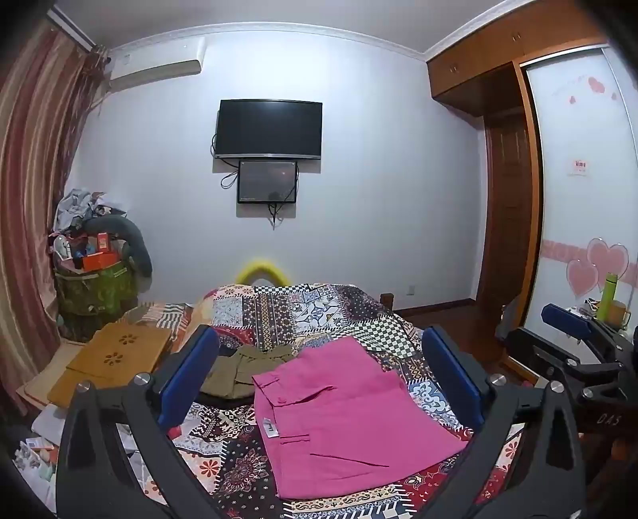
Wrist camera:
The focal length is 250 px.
distance from camera to the patchwork bedspread at (x=319, y=311) (cm)? Roughly is fine. Spell it out. Eighty-nine centimetres
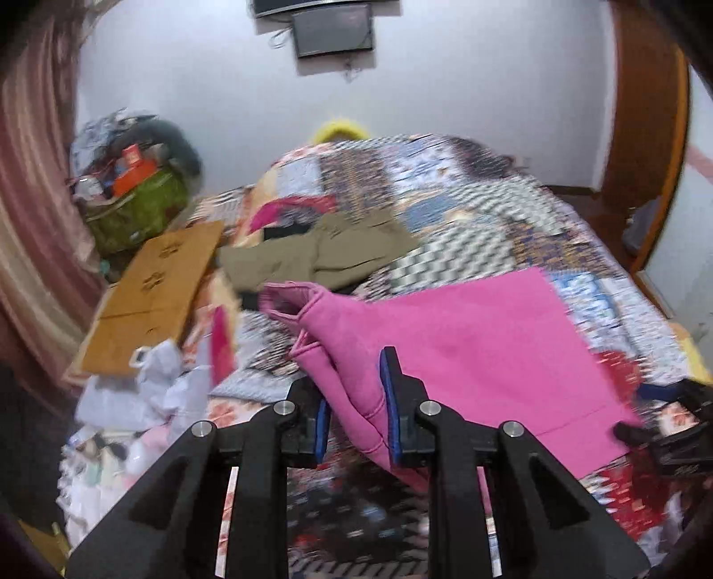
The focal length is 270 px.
distance from camera to pixel (x=316, y=136) (cm)? Roughly is fine. Spell it out. One hundred thirty-five centimetres
